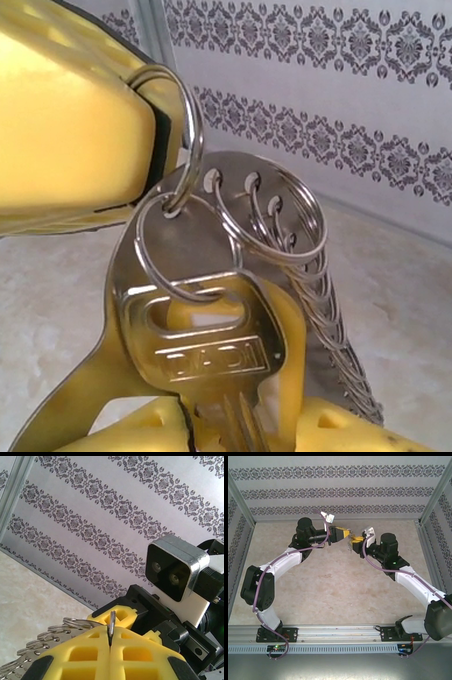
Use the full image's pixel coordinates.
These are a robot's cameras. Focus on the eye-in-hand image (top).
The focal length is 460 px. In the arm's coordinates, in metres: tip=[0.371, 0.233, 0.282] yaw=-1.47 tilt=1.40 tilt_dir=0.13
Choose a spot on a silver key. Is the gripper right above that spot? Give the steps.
Silver key: pixel (207, 340)
Spot straight below the gripper: (244, 424)
Error right in the image ≈ -0.004 m
Error up in the image ≈ 0.001 m
Image right, in the arm's axes = (cos(yaw), sin(yaw)) = (cos(-1.47), sin(-1.47)) = (0.101, -0.995)
Image up, in the arm's axes = (-sin(yaw), cos(yaw)) = (0.995, 0.101)
Move = error right · image right + error up · image up = -0.004 · (0.101, -0.995) + 0.001 · (0.995, 0.101) = (0.001, 0.004) m
New position = tip + move = (0.371, 0.233) + (0.001, 0.004) = (0.372, 0.237) m
Length of the move = √(0.001² + 0.004²) = 0.004 m
Lined up (within 0.02 m)? 0.004 < 0.02, so yes
